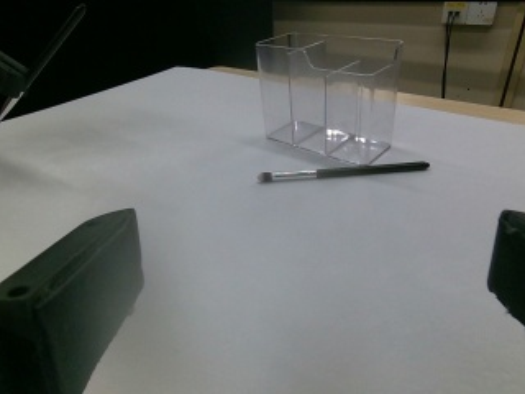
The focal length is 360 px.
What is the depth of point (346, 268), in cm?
22.9
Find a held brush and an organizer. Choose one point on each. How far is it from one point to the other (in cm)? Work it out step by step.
Held brush: at (40, 61), depth ≈ 31.2 cm
Organizer: at (328, 92), depth ≈ 31.3 cm
Difference across the image ≈ 25.7 cm
Depth difference = 31.3 - 31.2 = 0.1 cm
Distance = sqrt(difference across the image^2 + depth difference^2) = sqrt(25.7^2 + 0.1^2) = 25.7 cm
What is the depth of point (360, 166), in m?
0.324
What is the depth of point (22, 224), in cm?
29.6
